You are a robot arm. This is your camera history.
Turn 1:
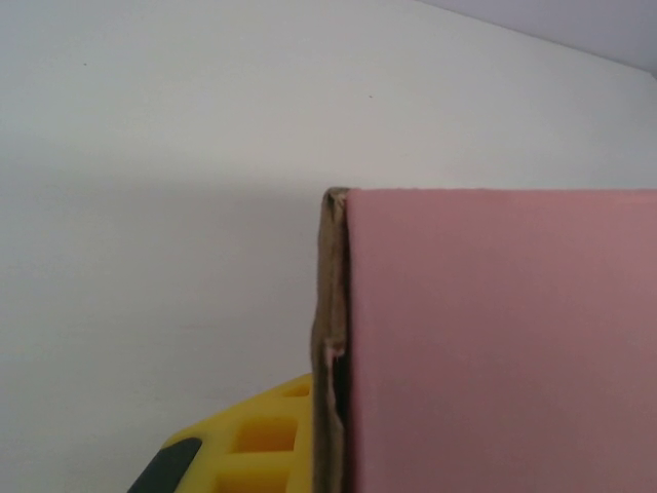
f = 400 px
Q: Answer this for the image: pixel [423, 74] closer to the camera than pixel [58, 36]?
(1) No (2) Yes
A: 1
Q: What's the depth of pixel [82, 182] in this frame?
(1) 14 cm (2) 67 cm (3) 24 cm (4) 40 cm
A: 3
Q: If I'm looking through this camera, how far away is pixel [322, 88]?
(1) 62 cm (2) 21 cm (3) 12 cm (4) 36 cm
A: 4
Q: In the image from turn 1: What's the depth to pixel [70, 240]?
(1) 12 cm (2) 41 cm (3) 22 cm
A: 3
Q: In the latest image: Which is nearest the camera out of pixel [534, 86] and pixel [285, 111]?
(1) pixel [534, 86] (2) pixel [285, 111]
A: 2
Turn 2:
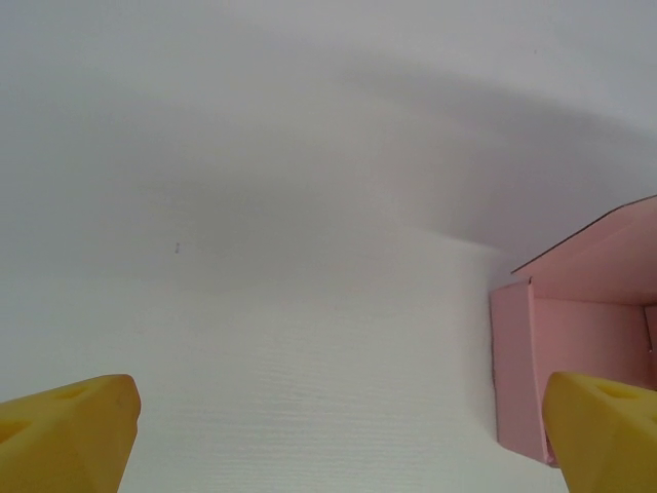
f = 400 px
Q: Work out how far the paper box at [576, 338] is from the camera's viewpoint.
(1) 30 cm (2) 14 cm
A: 1
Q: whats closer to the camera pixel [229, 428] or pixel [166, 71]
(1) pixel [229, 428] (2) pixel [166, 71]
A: 1
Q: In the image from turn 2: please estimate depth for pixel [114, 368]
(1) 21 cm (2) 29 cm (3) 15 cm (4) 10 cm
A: 1
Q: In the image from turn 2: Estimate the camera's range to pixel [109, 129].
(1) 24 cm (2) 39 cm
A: 1
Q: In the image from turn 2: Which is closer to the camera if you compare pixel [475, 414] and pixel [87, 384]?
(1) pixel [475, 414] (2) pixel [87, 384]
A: 2
